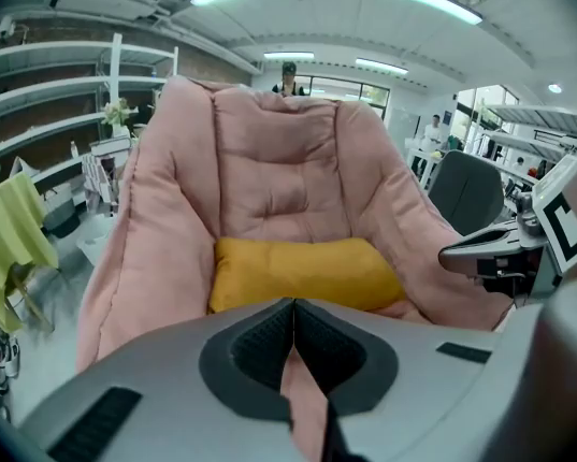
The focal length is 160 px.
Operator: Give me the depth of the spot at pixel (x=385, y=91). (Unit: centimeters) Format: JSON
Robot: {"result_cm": 333.9}
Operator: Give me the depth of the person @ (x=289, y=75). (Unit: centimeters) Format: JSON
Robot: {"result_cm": 139.4}
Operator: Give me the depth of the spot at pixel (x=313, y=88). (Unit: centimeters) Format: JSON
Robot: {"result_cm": 379.8}
